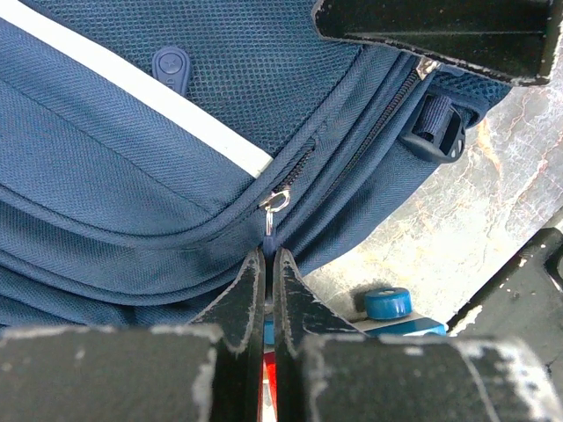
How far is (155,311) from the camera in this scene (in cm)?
16.8

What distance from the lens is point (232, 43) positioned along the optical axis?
0.138 metres

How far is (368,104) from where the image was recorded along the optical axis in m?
0.161

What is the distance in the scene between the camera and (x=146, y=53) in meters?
0.132

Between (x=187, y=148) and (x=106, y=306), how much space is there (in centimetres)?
8.4

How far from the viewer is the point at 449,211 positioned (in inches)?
9.96

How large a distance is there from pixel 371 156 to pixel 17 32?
0.141 meters

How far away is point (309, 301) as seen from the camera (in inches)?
3.67

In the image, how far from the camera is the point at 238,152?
130 millimetres

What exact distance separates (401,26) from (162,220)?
0.102 m

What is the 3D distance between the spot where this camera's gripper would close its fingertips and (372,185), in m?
0.069

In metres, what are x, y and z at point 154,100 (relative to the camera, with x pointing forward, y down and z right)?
(0.126, -0.037, -0.042)

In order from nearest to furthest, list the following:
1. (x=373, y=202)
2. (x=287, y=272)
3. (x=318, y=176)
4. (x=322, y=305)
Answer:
(x=322, y=305), (x=287, y=272), (x=318, y=176), (x=373, y=202)

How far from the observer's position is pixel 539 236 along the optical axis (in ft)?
0.857

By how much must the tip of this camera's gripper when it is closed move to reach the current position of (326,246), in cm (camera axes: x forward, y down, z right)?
(3.5, -0.2, 2.6)

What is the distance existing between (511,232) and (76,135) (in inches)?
10.37

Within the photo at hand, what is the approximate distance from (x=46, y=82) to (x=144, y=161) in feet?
0.136

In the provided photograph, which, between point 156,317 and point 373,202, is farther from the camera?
point 373,202

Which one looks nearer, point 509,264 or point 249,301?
point 249,301

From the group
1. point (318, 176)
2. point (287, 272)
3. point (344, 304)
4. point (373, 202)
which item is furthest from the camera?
point (344, 304)

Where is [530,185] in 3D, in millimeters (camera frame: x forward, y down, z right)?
(262, -17, 171)

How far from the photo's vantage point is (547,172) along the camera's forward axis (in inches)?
10.41

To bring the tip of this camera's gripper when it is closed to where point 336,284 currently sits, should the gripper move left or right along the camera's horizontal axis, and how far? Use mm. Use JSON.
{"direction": "right", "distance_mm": 39}

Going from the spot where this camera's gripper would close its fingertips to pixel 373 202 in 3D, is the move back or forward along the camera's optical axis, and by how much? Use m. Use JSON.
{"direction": "forward", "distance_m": 0.039}

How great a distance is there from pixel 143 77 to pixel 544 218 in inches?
10.59

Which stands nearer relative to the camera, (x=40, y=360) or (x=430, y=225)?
(x=40, y=360)

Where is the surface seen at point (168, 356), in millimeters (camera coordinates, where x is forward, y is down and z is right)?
(32, 12, -10)
